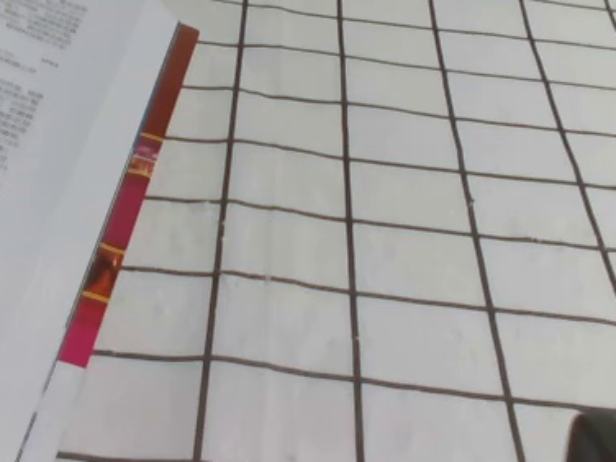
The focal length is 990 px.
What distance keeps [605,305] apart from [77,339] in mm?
193

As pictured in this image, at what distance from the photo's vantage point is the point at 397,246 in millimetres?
382

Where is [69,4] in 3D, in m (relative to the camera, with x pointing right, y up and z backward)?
(-0.108, 0.103, -0.446)

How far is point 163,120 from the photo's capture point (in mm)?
412

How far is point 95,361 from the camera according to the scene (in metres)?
0.315

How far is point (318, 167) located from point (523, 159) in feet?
0.306

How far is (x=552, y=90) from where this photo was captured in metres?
0.483

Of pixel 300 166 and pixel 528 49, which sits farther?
pixel 528 49

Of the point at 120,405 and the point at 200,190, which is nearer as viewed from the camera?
the point at 120,405

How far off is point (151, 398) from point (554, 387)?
13.6cm

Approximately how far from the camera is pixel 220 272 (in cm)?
35.4

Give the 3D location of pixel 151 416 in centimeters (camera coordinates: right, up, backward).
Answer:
(-4.8, -5.7, -30.3)

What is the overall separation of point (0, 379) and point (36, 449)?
25mm

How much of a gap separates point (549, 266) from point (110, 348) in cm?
17.2

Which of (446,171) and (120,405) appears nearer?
(120,405)

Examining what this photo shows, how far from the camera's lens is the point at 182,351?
0.324 meters

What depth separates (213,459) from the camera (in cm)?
29.6

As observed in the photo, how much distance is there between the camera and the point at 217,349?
328 millimetres

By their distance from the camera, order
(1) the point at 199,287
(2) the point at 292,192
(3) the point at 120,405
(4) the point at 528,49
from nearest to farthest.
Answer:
(3) the point at 120,405, (1) the point at 199,287, (2) the point at 292,192, (4) the point at 528,49

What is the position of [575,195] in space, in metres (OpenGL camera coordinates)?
(0.111, 0.015, -0.424)

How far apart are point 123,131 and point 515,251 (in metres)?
0.161

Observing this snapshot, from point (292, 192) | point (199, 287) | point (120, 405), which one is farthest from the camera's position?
point (292, 192)

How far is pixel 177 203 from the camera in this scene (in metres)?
0.377
